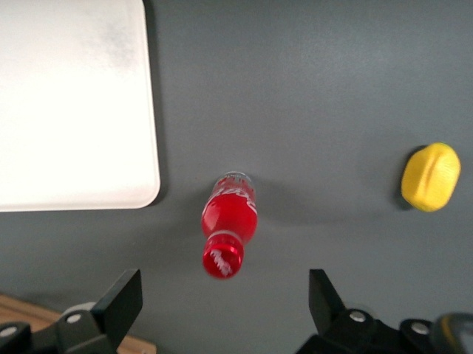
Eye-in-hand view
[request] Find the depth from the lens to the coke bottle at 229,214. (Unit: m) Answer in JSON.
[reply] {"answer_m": 0.236}
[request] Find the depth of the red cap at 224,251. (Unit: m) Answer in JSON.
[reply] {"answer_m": 0.190}
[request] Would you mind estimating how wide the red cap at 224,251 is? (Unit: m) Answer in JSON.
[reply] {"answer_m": 0.027}
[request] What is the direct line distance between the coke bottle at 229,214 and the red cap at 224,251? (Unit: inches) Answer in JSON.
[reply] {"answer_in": 2.0}
